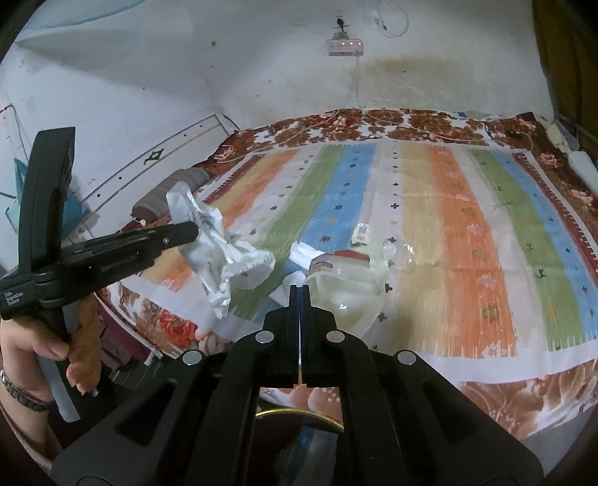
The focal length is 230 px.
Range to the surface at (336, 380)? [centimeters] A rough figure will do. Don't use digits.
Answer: Seven centimetres.
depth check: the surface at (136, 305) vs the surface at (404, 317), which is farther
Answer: The surface at (136, 305).
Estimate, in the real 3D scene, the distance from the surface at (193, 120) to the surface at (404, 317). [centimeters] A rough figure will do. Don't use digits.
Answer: One hundred fifty centimetres.
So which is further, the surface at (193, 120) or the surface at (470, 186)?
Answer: The surface at (193, 120).
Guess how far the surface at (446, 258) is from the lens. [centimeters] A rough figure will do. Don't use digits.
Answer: Thirty-six centimetres.
